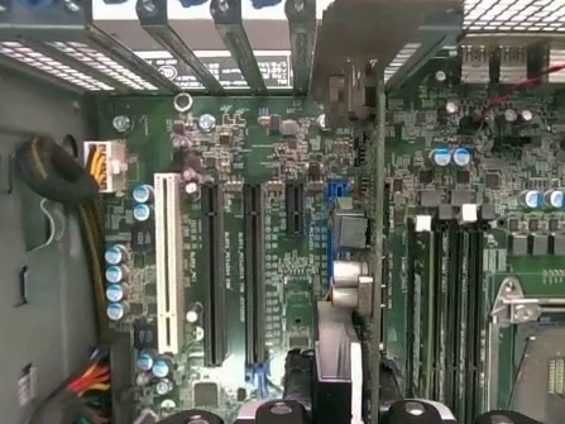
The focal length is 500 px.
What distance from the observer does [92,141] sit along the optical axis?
0.815 ft

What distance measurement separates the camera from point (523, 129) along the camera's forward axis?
0.783ft

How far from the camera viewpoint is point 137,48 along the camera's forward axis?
16.6cm

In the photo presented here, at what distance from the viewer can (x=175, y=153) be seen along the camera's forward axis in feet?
0.810

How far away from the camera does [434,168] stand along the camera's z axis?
0.795ft

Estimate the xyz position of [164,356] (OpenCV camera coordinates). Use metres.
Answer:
(-0.058, 0.072, 0.251)

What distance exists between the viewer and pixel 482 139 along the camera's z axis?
240 millimetres

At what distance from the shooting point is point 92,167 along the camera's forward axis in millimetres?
218

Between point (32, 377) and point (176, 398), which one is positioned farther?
point (176, 398)

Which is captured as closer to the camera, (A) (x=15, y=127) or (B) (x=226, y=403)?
(A) (x=15, y=127)

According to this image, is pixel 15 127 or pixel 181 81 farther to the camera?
pixel 181 81

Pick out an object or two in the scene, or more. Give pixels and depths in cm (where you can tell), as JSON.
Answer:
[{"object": "motherboard", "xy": [287, 170], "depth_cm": 24.5}, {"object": "gpu", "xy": [363, 222]}]

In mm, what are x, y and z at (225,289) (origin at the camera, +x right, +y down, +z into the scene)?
(-28, 38, 249)

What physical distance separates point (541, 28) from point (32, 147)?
0.205m

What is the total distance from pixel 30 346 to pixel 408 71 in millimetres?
183

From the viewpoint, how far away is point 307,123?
9.60 inches

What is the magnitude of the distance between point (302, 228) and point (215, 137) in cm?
6.2

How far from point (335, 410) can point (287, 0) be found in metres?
0.106
